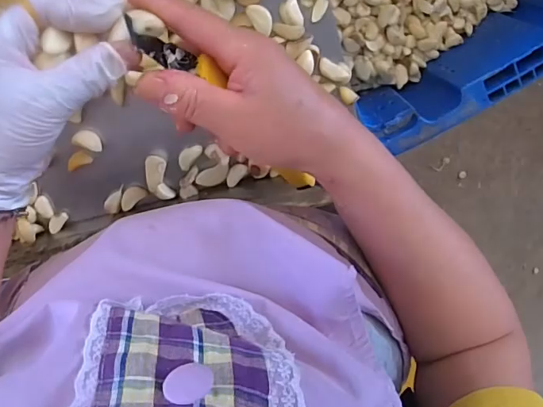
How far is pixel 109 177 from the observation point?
0.411m

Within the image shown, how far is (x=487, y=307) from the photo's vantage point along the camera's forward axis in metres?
0.308

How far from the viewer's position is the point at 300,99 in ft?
0.824

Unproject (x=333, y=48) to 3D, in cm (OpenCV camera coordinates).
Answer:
(5.4, -12.3, 38.0)

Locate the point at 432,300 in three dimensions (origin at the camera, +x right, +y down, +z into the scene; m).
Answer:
(0.108, 0.061, 0.305)

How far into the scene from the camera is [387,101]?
517mm

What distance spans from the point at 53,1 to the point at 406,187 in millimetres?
222

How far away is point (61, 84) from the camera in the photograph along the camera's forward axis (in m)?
0.219

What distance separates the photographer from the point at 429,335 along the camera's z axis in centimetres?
31.9

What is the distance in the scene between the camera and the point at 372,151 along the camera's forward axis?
0.903 ft

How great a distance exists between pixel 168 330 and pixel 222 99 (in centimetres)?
11.7

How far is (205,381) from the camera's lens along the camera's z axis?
169 millimetres

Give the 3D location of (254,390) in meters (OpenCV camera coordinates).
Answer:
(-0.004, 0.073, 0.183)

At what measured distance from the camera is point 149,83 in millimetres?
236

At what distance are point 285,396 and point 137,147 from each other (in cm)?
28.4
